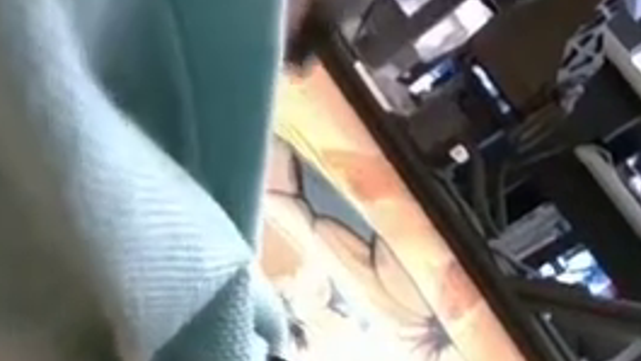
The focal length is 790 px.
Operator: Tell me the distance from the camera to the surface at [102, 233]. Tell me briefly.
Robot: Maybe 2.9 inches.
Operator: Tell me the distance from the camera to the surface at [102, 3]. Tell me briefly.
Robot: Maybe 3.0 inches.
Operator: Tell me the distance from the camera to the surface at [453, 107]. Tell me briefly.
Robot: Maybe 25.9 inches.
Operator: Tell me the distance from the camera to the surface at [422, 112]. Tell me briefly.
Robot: Maybe 25.7 inches.
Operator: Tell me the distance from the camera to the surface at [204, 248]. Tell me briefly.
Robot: Maybe 3.1 inches.
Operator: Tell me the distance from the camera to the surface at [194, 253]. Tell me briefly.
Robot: Maybe 3.1 inches.
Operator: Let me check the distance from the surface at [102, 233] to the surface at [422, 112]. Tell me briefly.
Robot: I'd say 23.2 inches.
